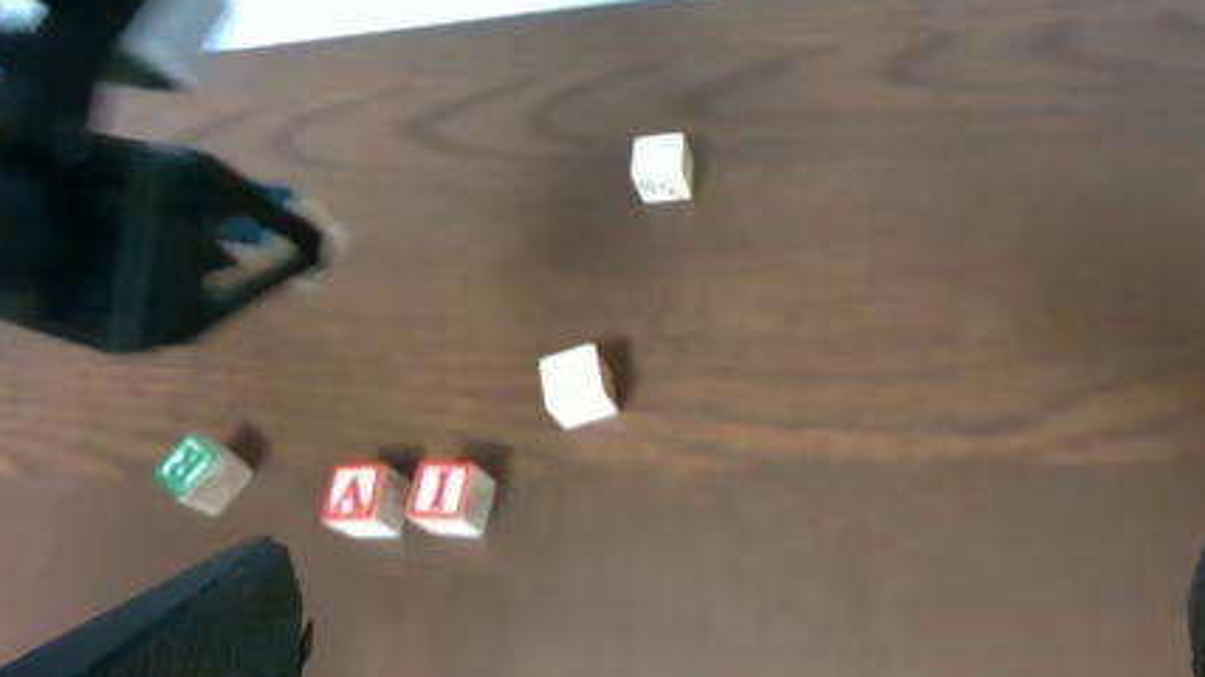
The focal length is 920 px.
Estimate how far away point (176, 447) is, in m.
0.54
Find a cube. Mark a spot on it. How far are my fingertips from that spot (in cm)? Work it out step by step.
Where the fingertips would meet: pixel (729, 605), depth ≈ 9.5 cm
Cube: pixel (574, 370), depth ≈ 48.0 cm
Forward = object depth − fingertip depth = 48.0 − 9.5 = 38.5 cm
Right of the fingertips ≈ -8.2 cm
Down from the fingertips ≈ 1.8 cm
Distance = √(forward² + right² + down²) = √(38.5² + (-8.2)² + 1.8²) = 39.4 cm
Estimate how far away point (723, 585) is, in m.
0.44
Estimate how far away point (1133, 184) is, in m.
0.51
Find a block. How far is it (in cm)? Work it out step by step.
Position in the image: (452, 486)
Opposite edges: (414, 489), (491, 506)
Size in the image = √((491 − 414)² + (506 − 489)²) = 79 px
Real size ≈ 3.9 cm
Depth = focal length × real size ÷ size in the image = 920 × 3.9 ÷ 79 = 45.4 cm
